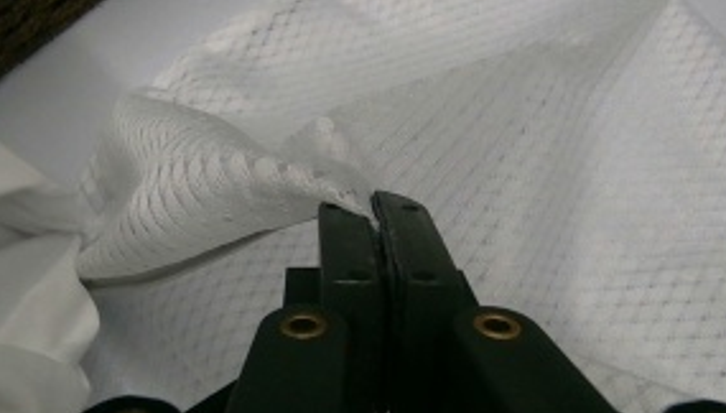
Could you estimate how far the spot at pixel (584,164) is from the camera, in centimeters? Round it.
22 centimeters.
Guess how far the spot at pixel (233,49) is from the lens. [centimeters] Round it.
24 centimeters.
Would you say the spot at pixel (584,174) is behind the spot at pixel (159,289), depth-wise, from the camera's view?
Yes.
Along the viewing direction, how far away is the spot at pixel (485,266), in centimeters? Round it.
20 centimeters.
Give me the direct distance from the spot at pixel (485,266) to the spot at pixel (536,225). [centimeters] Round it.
3 centimeters.
